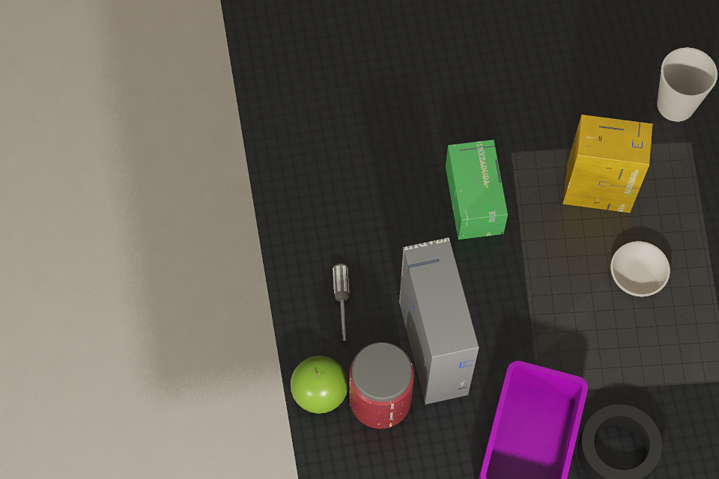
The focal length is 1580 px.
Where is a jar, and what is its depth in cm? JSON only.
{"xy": [380, 385], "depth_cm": 209.1}
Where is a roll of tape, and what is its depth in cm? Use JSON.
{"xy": [626, 420], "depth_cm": 218.5}
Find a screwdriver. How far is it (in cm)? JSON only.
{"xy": [341, 291], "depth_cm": 226.7}
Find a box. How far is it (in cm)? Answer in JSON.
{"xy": [437, 320], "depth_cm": 204.9}
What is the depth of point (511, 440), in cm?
220.2
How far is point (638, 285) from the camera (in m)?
2.289
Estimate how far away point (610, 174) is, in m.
2.226
